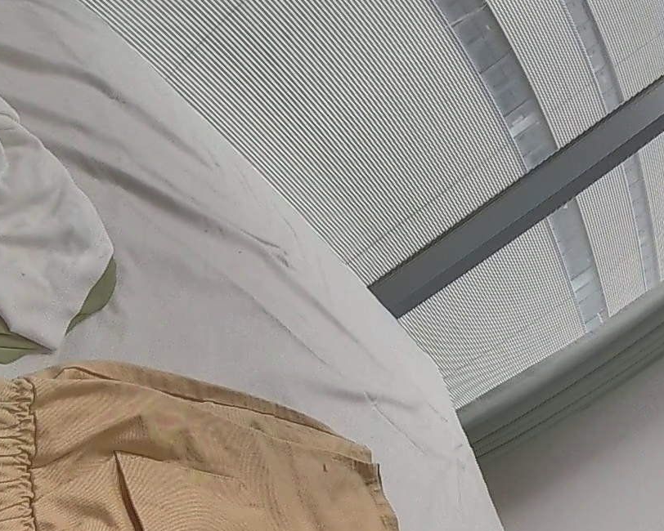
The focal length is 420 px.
- Estimate how far from the lens point <14, 363> is. (in cm) Digits only.
= 20.1
- Point <591, 368> or point <190, 469>: which one is nearer the camera?
= point <190, 469>
- Can you tell me whether point <589, 352> or point <275, 94> is closer to the camera?
= point <275, 94>
- Am I right that point <385, 424> is closer to the camera than point <239, 374>, or not? Reply YES or NO.
= NO
- How long would a straight line from point <591, 368> to point <239, 374> be? (in cm) Digits only.
= 188.2
